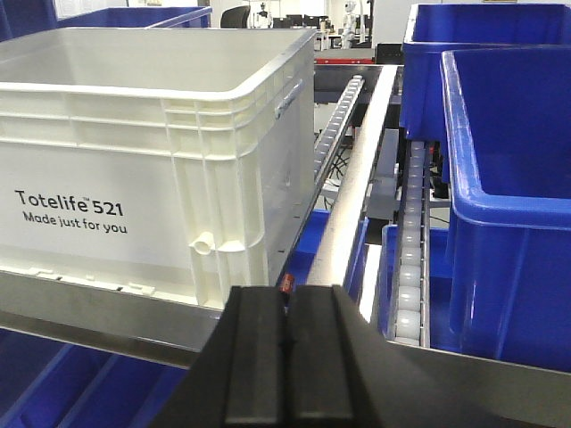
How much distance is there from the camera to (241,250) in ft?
1.286

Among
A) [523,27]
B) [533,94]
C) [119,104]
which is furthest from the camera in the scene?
[523,27]

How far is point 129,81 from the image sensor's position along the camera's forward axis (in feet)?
2.108

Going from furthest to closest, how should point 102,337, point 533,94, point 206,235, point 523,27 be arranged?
point 523,27
point 533,94
point 102,337
point 206,235

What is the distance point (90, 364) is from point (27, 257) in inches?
19.78

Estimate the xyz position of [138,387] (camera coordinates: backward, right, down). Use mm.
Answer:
(-925, -307, 388)

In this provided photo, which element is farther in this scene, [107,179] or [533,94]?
[533,94]

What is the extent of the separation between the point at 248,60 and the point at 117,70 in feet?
0.665

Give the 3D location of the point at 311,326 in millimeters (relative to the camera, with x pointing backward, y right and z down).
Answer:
(-99, 6, 28)

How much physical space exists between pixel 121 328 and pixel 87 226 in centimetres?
11.5

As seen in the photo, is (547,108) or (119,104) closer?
(119,104)

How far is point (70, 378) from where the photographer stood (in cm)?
85.4

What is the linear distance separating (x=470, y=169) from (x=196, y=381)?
0.320 meters

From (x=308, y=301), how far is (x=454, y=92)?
499 mm

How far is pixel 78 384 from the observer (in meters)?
0.870

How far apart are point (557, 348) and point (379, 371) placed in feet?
1.167

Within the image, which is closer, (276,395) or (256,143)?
(276,395)

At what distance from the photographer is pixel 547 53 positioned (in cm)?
65.3

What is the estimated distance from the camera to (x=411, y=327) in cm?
43.9

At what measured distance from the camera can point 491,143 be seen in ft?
2.411

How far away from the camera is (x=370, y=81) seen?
49.62 inches

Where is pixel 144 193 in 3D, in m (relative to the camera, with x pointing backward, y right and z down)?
(-0.391, -0.126, -0.007)

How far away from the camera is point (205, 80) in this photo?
24.05 inches
